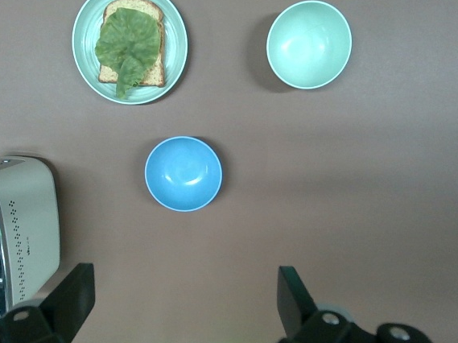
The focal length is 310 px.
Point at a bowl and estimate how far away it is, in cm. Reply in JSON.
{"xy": [310, 37], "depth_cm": 52.8}
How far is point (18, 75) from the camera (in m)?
0.57
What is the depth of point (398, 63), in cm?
54.7
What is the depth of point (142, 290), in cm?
65.3
